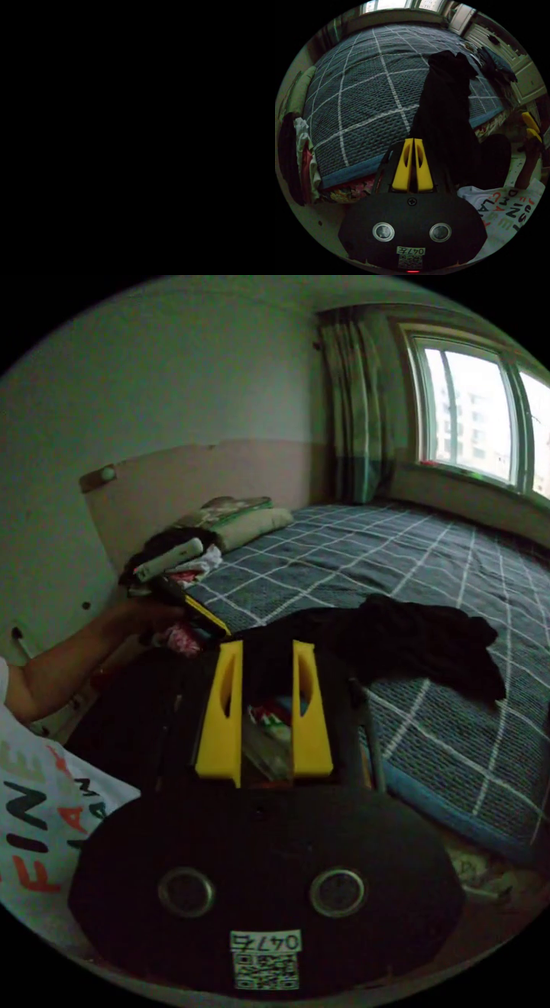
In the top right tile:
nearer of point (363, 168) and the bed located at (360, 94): point (363, 168)
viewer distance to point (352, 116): 195 millimetres
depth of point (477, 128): 267 millimetres
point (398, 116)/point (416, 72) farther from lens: point (416, 72)
